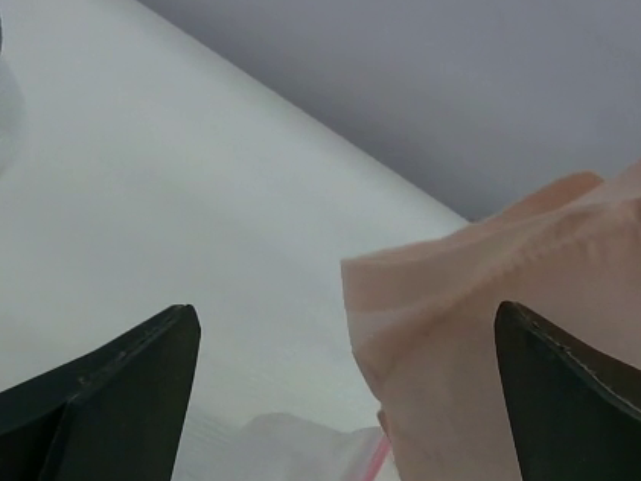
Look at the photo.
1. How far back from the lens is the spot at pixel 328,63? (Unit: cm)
The depth is 74.4 centimeters.
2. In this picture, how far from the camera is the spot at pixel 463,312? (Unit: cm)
Maybe 15.8 centimeters.
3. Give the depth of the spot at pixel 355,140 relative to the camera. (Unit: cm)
The depth is 79.2 centimeters.
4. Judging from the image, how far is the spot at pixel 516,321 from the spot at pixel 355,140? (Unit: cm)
Just about 68.0 centimeters.
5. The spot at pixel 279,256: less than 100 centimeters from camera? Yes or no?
yes
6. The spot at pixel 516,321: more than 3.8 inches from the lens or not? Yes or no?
yes
